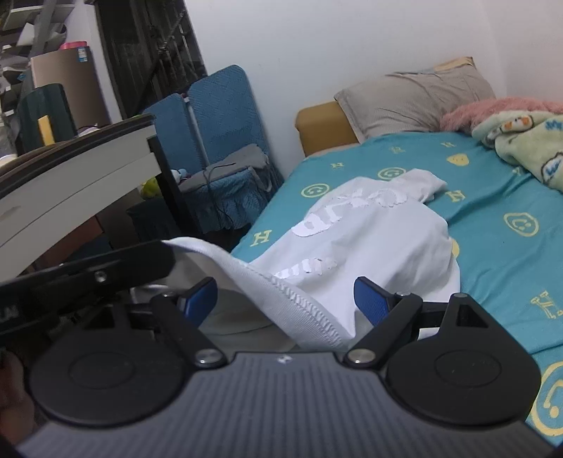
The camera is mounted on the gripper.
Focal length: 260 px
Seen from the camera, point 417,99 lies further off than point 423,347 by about 31 inches.
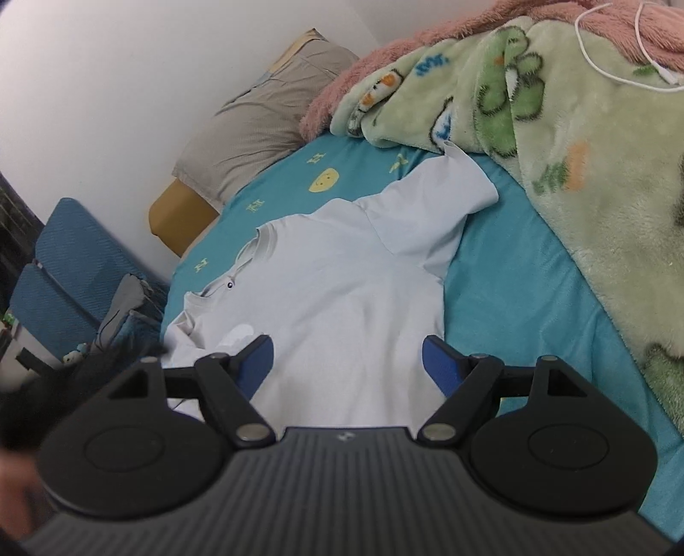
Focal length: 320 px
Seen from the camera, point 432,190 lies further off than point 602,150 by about 9 inches.
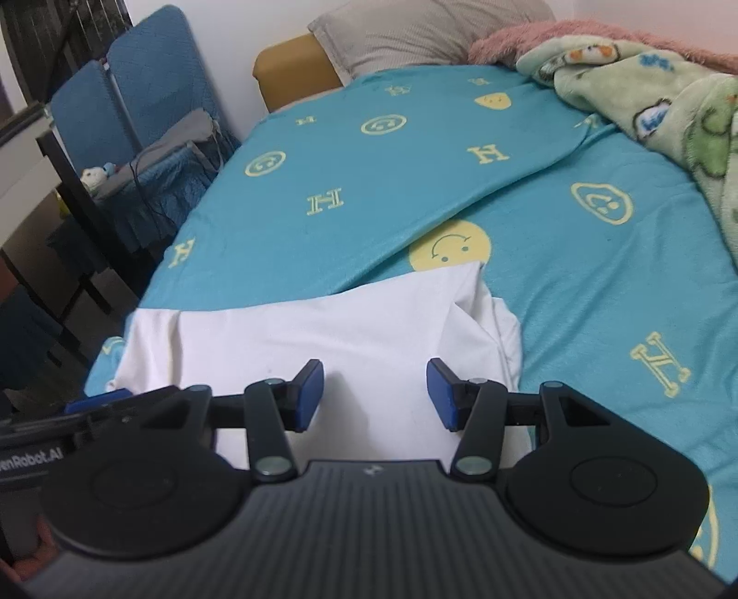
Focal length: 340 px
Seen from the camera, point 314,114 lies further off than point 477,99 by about 5 inches.
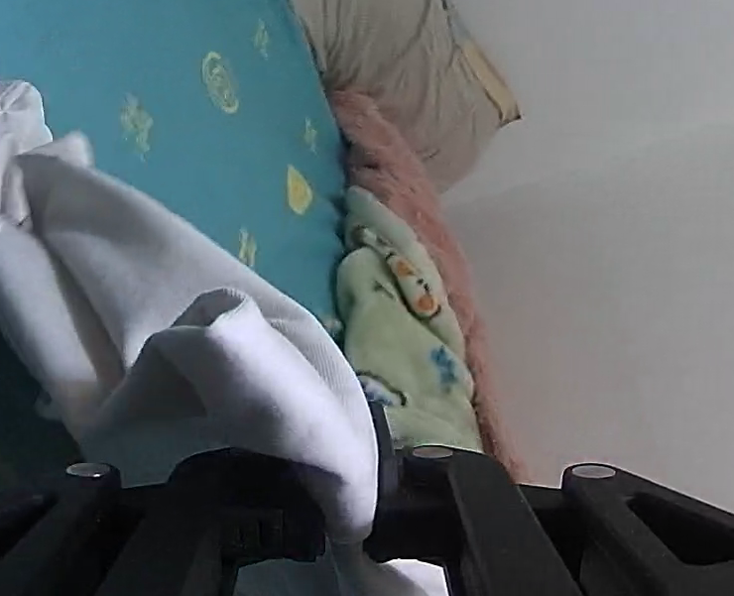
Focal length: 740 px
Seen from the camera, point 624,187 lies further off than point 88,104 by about 39 inches.
